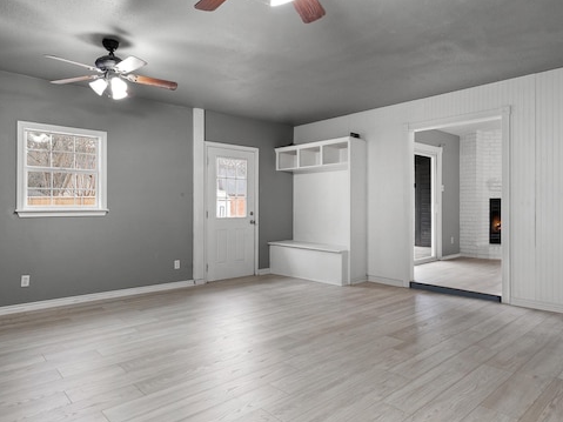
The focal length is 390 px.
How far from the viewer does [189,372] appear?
274cm

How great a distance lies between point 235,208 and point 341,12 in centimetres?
385

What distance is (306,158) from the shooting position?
6635mm

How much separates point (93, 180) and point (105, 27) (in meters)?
2.27

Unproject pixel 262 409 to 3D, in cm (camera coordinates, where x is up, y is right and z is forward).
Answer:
(-114, -11, 224)

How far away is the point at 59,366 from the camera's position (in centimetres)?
283

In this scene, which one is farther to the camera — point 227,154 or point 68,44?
point 227,154

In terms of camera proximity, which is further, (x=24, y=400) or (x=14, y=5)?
(x=14, y=5)

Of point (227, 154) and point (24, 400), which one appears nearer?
point (24, 400)

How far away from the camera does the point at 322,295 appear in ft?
16.6

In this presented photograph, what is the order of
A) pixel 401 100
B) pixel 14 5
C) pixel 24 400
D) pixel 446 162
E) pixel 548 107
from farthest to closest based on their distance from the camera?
pixel 446 162 > pixel 401 100 > pixel 548 107 > pixel 14 5 > pixel 24 400

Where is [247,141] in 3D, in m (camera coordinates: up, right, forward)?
(1.15, -0.57, 6.42)

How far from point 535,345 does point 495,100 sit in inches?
111

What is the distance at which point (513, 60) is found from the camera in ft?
13.0

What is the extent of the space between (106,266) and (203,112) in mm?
2613

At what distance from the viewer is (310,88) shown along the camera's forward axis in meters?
4.87

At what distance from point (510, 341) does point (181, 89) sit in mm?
4413

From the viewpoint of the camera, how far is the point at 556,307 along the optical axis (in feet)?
14.0

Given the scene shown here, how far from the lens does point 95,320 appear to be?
3.95 m

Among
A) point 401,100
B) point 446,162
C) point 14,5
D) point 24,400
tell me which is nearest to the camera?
point 24,400

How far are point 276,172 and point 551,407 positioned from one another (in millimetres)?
5170

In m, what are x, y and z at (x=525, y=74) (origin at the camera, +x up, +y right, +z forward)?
(1.52, 2.72, 4.39)

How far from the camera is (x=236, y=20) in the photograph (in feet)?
10.1
